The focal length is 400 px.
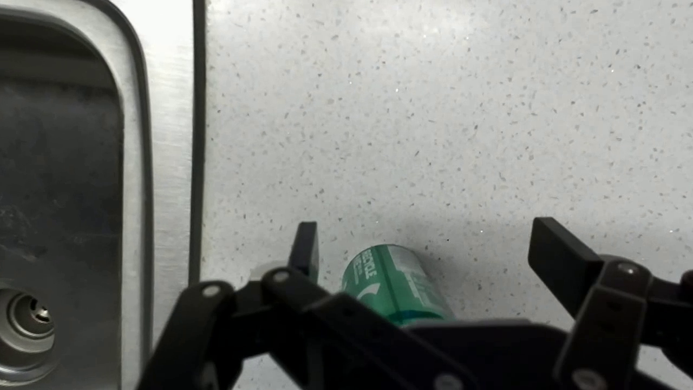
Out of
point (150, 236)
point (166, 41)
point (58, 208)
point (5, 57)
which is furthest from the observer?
point (58, 208)

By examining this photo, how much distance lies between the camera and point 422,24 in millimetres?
235

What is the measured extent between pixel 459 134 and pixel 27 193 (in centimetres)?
38.6

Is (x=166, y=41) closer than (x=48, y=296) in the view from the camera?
Yes

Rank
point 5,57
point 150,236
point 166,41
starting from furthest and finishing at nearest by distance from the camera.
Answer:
point 5,57 → point 150,236 → point 166,41

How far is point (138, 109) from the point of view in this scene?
0.772ft

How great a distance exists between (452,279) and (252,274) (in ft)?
0.434

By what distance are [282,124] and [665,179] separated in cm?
25.0

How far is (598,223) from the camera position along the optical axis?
0.865ft

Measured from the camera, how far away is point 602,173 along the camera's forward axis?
0.257 meters

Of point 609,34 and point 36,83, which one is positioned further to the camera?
point 36,83

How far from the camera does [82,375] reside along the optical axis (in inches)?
15.98

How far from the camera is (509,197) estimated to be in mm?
258

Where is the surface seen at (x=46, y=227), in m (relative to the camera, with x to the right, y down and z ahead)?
(-0.285, 0.030, 0.375)

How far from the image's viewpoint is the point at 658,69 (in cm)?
24.5

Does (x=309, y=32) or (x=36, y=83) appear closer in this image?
(x=309, y=32)

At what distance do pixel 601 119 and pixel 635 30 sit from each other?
0.055 meters

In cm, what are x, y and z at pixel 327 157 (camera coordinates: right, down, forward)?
(-1.4, -2.4, 24.9)

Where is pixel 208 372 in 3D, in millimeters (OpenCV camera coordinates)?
(-29, 37, 83)

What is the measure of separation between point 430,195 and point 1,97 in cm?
37.9

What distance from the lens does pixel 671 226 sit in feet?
0.871

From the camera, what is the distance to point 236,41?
0.766 ft

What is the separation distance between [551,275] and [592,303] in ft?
0.172
